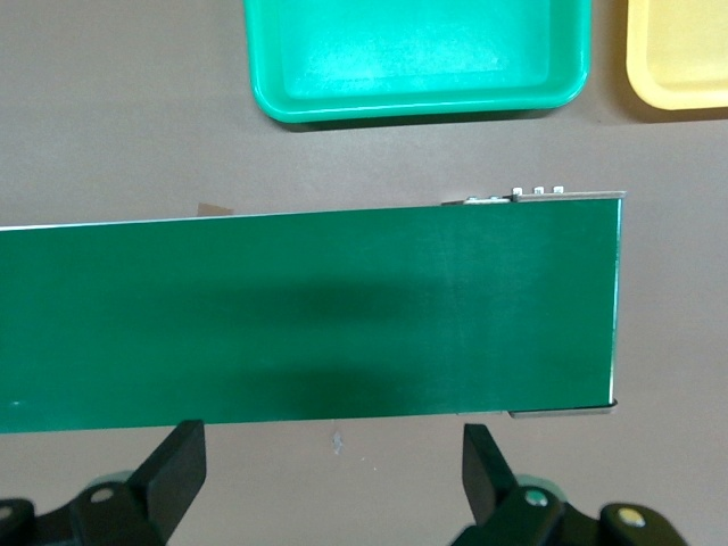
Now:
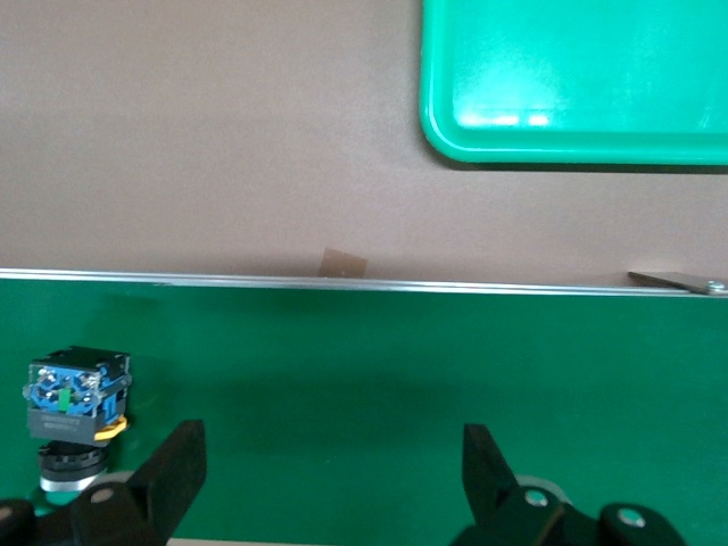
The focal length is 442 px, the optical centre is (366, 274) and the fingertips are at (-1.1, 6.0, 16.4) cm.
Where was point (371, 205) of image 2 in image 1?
[230, 165]
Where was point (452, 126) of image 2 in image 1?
[279, 96]
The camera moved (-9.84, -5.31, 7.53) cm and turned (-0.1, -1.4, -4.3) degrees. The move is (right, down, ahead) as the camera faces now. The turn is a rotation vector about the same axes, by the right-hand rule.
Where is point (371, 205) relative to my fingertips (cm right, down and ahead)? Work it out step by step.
Match in image 1: (230, 165)
Lens distortion: small
With the camera's turn undone = (230, 165) rotated by (0.1, 1.4, 4.3) degrees = (250, 156)
Shift in x = 250 - 371 = -121 px
Pixels from centre = 250 - 366 = -116 px
Depth = (focal length * move right - pixels from centre * move ahead) / shift = (442 * (-9.84) - (-116) * 7.53) / (-121) = (-4349.28 - (-873.48)) / (-121) = -3475.8 / (-121) = 28.7 cm
Right of the camera = (x - centre x) * depth / focal length = (371 - 366) * 28.7 / 442 = 0.3 cm
Down from the camera = (y - centre y) * depth / focal length = (205 - 274) * 28.7 / 442 = -4.5 cm
From the fingertips = (right, down, depth) - fingertips = (0.3, -4.5, 28.7) - (-1.1, 6.0, 16.4) = (1.4, -10.5, 12.3) cm
Would the fingertips close on that exact spot? no
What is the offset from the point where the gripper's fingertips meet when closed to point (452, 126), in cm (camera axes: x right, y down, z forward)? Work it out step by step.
Match in image 1: (279, 96)
Lens distortion: small
With the camera's turn undone = (279, 96) rotated by (0.1, 1.4, 4.3) degrees = (304, 90)
Shift in x = 304 - 452 = -148 px
Pixels from centre = 304 - 366 = -62 px
Depth = (focal length * move right - pixels from centre * move ahead) / shift = (442 * (-9.84) - (-62) * 7.53) / (-148) = (-4349.28 - (-466.86)) / (-148) = -3882.42 / (-148) = 26.2 cm
Right of the camera = (x - centre x) * depth / focal length = (452 - 366) * 26.2 / 442 = 5.1 cm
Down from the camera = (y - centre y) * depth / focal length = (126 - 274) * 26.2 / 442 = -8.8 cm
From the fingertips = (right, down, depth) - fingertips = (5.1, -8.8, 26.2) - (-1.1, 6.0, 16.4) = (6.2, -14.8, 9.8) cm
Would the fingertips close on that exact spot? no
